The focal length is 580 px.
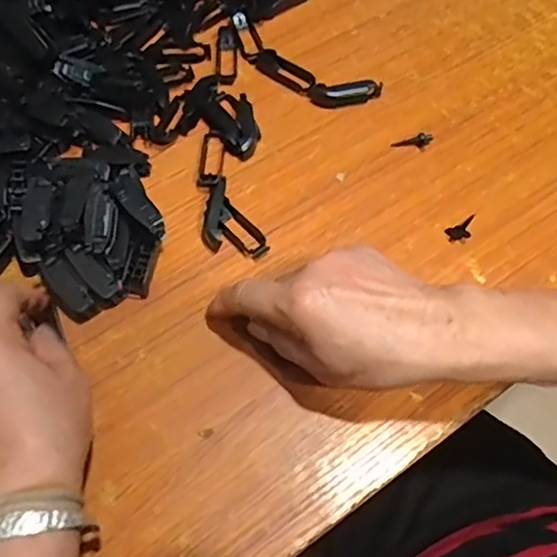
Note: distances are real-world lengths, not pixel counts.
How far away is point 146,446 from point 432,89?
35.4 centimetres

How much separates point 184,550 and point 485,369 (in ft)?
0.638

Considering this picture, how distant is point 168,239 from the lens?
41.9 centimetres

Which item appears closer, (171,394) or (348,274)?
(348,274)

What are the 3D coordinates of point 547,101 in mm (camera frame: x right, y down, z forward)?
(220, -144, 472)

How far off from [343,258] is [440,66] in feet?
0.812

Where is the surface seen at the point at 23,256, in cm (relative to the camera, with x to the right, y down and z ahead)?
(-17.1, -1.5, 38.8)

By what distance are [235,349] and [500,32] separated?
0.368 meters

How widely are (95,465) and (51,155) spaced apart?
23.0cm

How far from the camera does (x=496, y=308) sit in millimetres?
309

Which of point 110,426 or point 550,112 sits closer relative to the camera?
point 110,426

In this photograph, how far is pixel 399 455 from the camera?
35.1 cm

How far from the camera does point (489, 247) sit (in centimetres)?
41.2

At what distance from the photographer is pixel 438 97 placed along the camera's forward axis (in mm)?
475

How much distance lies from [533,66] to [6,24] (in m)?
0.421

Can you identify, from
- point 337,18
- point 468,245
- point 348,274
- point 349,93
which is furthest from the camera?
point 337,18

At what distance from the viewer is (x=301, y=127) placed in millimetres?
461

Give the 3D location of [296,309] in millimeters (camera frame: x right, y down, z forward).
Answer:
(10, 17, 312)

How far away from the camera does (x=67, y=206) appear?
38.6 cm

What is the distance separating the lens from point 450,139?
457mm

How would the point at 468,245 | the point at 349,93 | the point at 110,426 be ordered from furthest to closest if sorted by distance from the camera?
the point at 349,93 → the point at 468,245 → the point at 110,426

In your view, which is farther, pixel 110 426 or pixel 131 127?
pixel 131 127

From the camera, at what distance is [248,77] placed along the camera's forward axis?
0.480 meters
